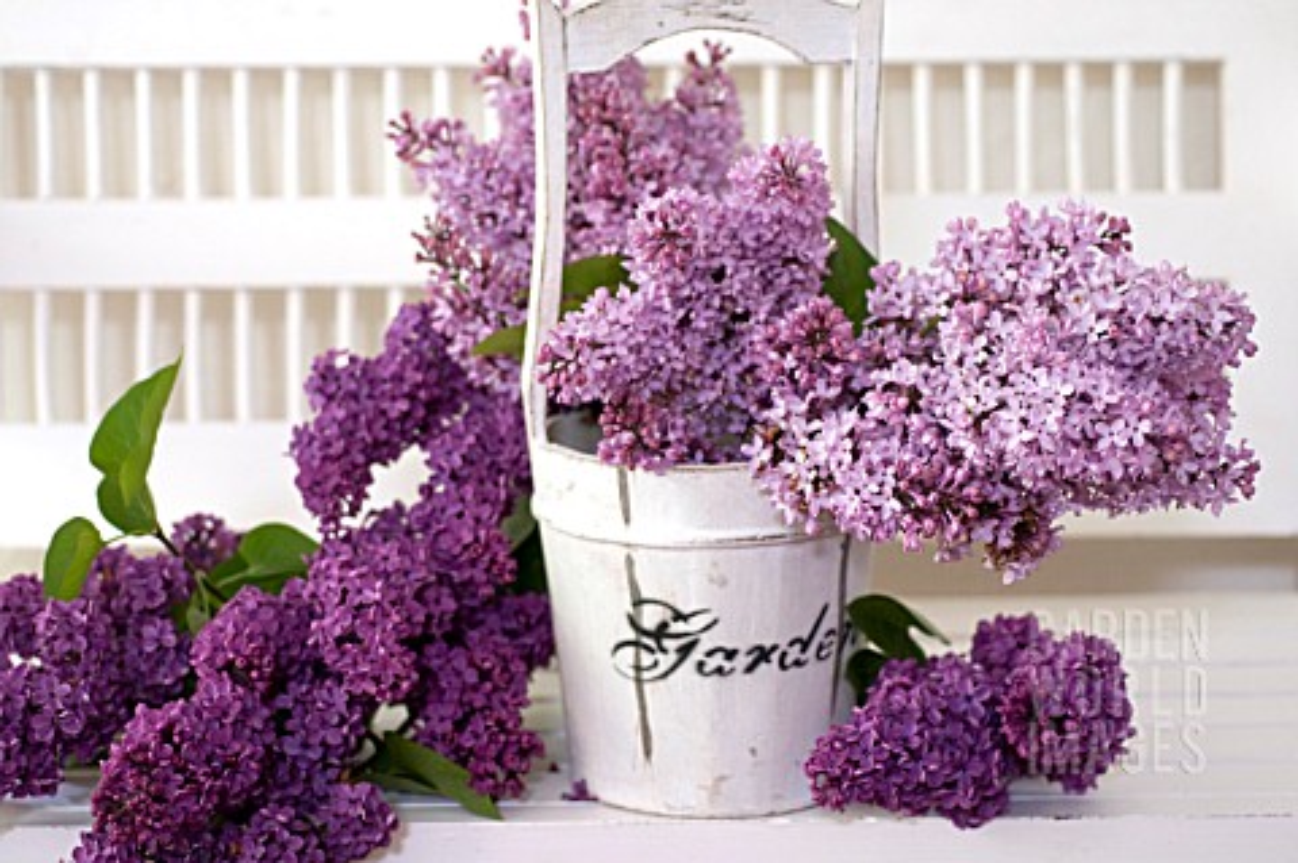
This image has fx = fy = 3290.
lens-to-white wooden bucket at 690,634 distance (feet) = 4.6
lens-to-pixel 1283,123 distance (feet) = 6.0
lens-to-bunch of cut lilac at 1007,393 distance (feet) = 4.3
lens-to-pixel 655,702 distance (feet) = 4.6
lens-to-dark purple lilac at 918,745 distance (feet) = 4.5
